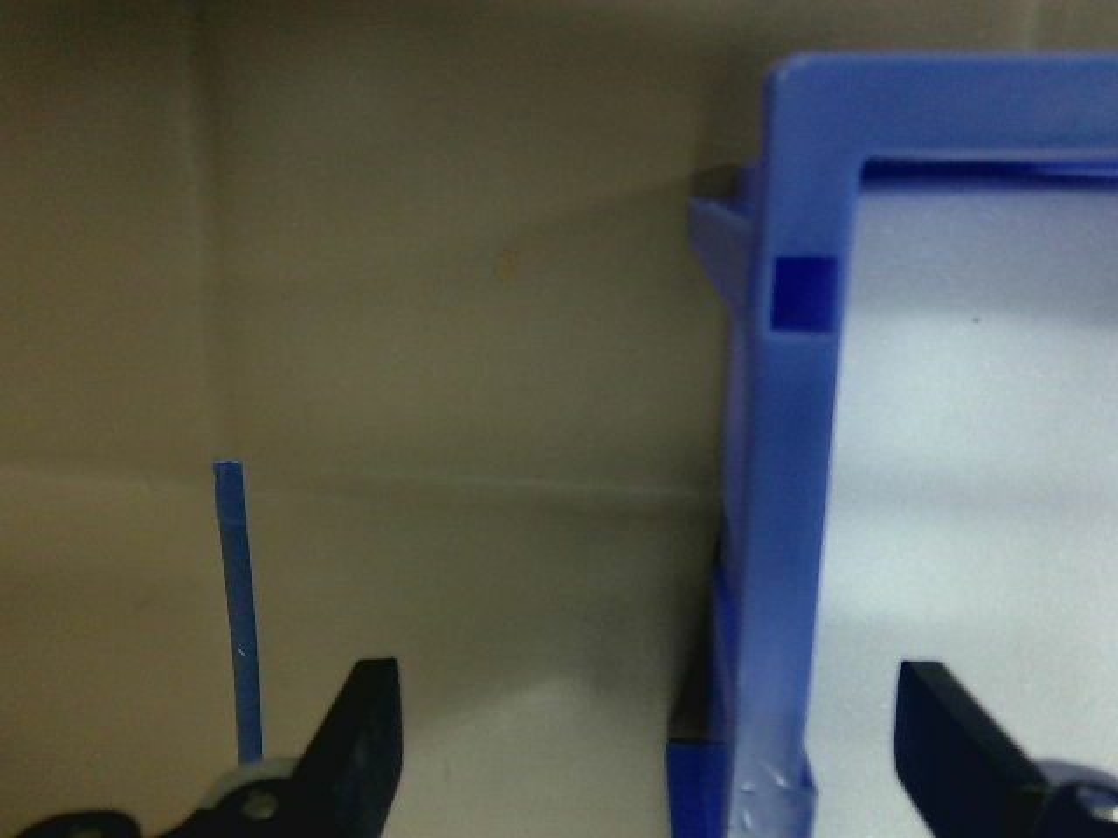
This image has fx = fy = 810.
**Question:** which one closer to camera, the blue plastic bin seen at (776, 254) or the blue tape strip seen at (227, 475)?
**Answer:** the blue plastic bin

